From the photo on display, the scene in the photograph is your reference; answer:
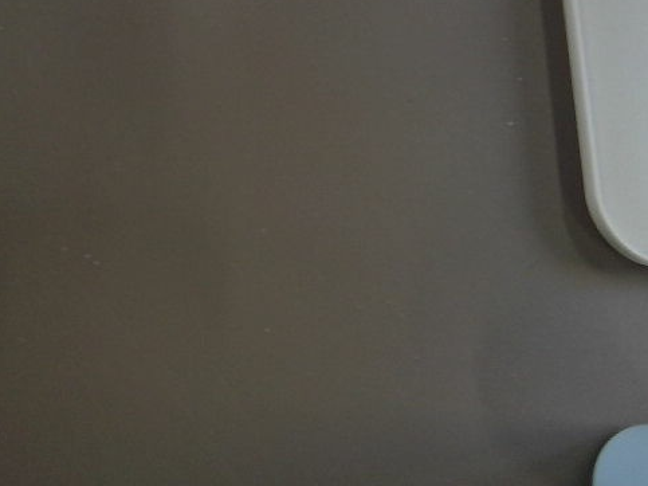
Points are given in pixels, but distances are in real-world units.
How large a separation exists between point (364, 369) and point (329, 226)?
0.210 feet

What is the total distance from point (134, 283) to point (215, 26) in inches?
4.76

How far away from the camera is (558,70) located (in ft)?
1.031

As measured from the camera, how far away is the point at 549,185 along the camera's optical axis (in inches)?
11.97

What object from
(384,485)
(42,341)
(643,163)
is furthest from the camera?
(643,163)

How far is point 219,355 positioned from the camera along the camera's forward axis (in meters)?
0.259

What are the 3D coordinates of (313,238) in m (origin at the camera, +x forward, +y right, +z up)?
(0.275, -0.005, 0.002)

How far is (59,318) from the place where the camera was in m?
0.247

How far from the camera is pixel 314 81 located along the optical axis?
285 millimetres

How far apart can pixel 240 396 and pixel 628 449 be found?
0.547ft

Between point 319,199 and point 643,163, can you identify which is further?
point 643,163

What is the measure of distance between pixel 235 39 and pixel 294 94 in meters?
0.037

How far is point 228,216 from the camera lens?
26.8cm

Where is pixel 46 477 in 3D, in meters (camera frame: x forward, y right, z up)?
(0.239, -0.107, -0.090)

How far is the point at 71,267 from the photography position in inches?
9.88

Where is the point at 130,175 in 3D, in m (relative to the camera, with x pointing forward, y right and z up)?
(0.261, -0.082, 0.029)

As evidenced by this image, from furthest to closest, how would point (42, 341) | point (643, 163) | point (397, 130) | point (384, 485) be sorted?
point (643, 163)
point (397, 130)
point (384, 485)
point (42, 341)

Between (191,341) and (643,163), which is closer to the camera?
(191,341)

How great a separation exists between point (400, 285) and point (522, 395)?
0.243ft

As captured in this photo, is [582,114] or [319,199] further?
[582,114]

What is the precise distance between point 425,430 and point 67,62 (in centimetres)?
22.1

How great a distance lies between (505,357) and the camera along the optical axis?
28.7cm

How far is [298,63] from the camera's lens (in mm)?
285
